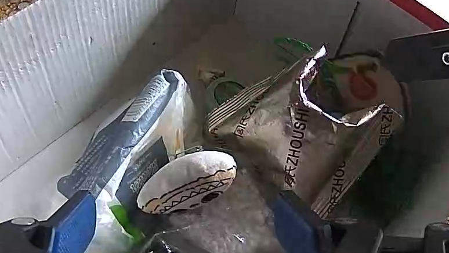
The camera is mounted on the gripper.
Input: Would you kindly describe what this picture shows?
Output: A gripper's blue-tipped fingers reach into a pale-walled box containing a jumble of crumpled wrappers and plastic packaging.
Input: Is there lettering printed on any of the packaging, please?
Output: Yes, there is lettering on some of the packaging.
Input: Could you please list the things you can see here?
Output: A white box holding a brownish wrapper with dark lettering, a clear plastic bag with dark packaging, a pale rounded item with dark markings, and parts of a gripper at the edge.
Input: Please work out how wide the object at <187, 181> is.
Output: Approx. 26 mm.
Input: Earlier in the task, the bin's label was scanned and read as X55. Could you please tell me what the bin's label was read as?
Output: X55
